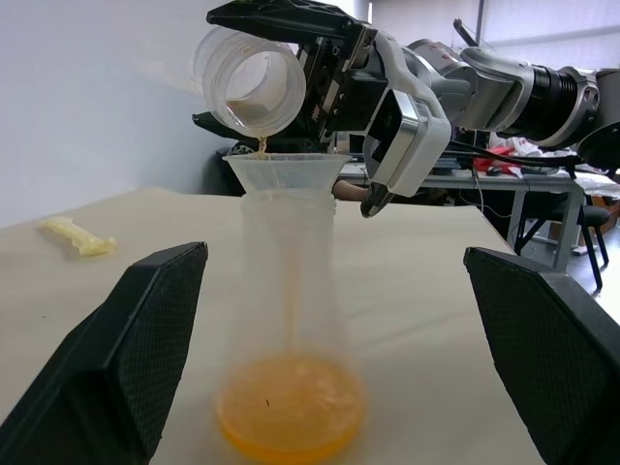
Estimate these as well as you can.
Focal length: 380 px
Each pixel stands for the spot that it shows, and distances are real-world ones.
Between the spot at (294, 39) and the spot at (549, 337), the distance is seventeen centimetres.
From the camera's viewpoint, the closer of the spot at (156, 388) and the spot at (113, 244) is the spot at (156, 388).
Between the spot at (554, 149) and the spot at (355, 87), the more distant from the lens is the spot at (554, 149).
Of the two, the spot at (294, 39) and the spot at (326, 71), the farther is the spot at (326, 71).
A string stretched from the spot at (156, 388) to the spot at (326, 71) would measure nineteen centimetres.
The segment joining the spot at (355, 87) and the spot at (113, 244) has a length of forty-five centimetres.
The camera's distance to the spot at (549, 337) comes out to seven centimetres.
